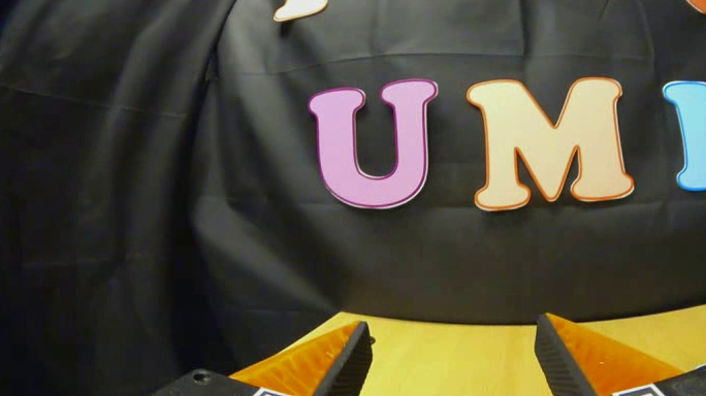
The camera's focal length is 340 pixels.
Prompt: How far into the scene is the spot at pixel (x=575, y=271), counting from the camera (millimeters)? No need to be exact. Just the number.
Response: 566

Prompt: What is the Euclidean distance between the spot at pixel (x=360, y=139) and the spot at pixel (x=331, y=127) (millimeters)? No need to be exact. Just the number.
Response: 78

Prompt: What's the depth to the spot at pixel (x=454, y=337) (millimeters)? No need to be exact. Just the number.
Response: 620

Prompt: depth of the spot at pixel (x=415, y=132)
Answer in millimeters. No need to be exact. Just the number.
Response: 662

Prompt: The spot at pixel (x=222, y=46): more than 400mm from the lens or not? Yes or no?
Response: yes

Prompt: Let me know the depth of the spot at pixel (x=360, y=139). Answer in millimeters. No need to be exact. Just the number.
Response: 718

Prompt: For the log: distance between the spot at pixel (x=464, y=234) and the spot at pixel (x=575, y=271) (millimeters)? No need to be exact. Just the number.
Response: 262

